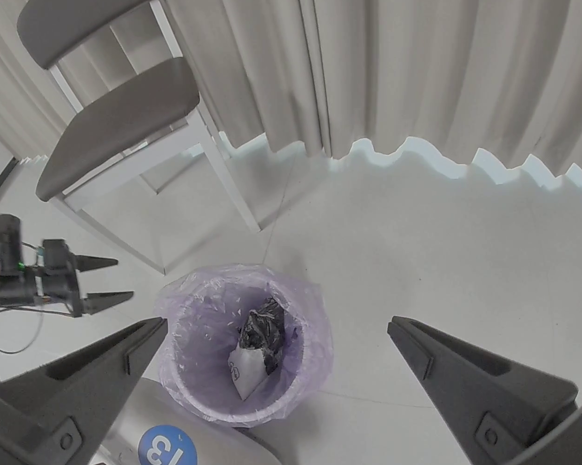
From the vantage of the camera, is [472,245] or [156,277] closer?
[472,245]

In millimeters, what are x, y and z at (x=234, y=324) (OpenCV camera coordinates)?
(-105, 176, 438)

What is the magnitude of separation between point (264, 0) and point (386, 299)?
0.790 metres

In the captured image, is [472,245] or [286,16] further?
[472,245]

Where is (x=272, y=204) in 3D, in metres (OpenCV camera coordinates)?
(-0.057, -0.087, 0.748)

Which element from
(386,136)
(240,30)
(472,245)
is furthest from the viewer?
(386,136)

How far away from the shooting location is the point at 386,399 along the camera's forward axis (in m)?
0.447

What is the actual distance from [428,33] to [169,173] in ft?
3.380

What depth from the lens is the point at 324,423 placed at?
0.444 metres

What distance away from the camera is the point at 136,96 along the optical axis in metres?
0.388

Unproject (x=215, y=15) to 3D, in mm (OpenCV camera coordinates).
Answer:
(-204, -604, 489)

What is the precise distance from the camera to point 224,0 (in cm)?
39.4

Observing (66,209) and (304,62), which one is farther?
(304,62)

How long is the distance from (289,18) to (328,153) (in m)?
0.416

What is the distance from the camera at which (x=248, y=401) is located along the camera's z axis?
0.347 meters

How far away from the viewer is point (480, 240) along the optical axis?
0.563 metres

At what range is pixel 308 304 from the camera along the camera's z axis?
350 millimetres

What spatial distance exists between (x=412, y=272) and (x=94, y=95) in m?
1.356

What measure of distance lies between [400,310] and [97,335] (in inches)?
35.00

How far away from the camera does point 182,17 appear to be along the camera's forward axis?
450 millimetres

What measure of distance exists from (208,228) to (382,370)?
0.621 m

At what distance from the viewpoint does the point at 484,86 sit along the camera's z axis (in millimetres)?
422

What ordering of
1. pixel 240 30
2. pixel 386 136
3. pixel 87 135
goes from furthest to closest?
1. pixel 386 136
2. pixel 240 30
3. pixel 87 135
